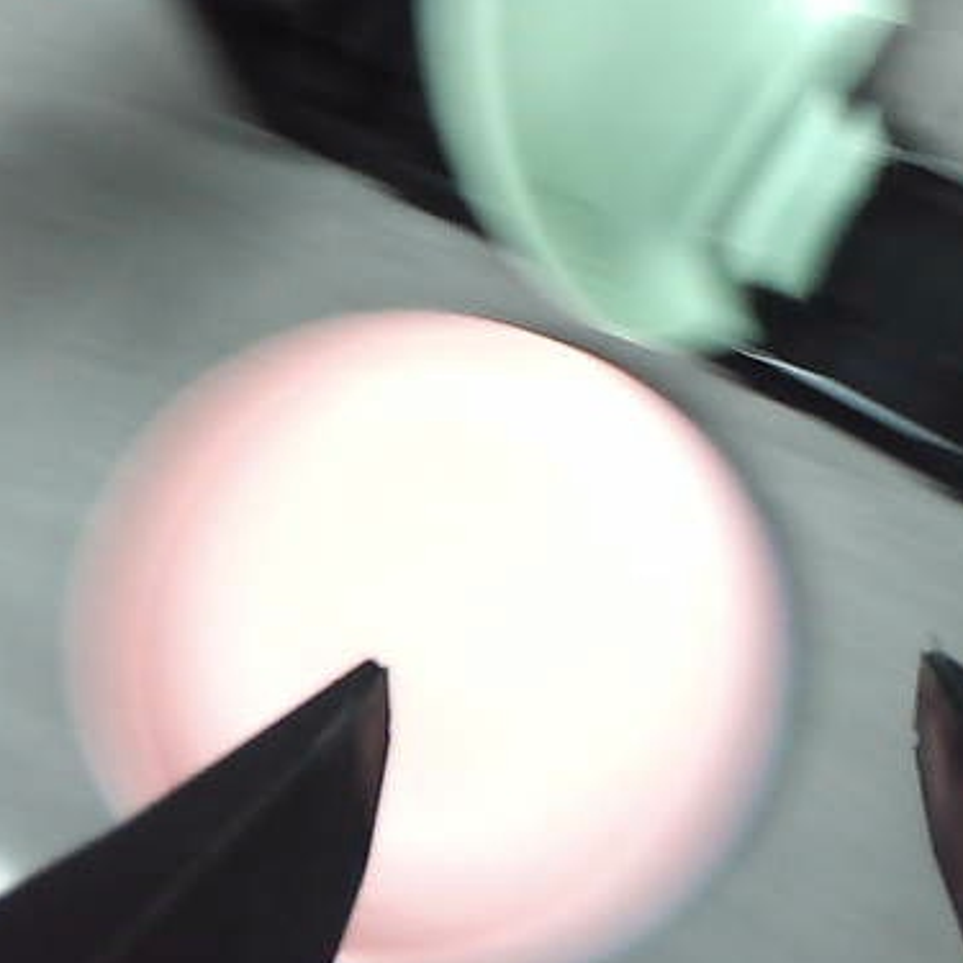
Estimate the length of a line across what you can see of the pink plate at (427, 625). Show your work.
Actual size ≈ 25.3 cm
Edges: (147, 434), (732, 844)
Apparent size = √((732 - 147)² + (844 - 434)²) = 714 px
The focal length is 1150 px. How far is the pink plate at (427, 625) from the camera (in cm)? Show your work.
Depth = focal length × actual size / apparent size = 1150 × 25.3 / 714 = 40.7 cm
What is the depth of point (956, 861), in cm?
10.8
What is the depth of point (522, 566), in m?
0.39
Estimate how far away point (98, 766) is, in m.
0.38
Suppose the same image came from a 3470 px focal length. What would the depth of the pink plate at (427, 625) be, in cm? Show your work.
Depth = focal length × actual size / apparent size = 3470 × 25.3 / 714 = 123.0 cm
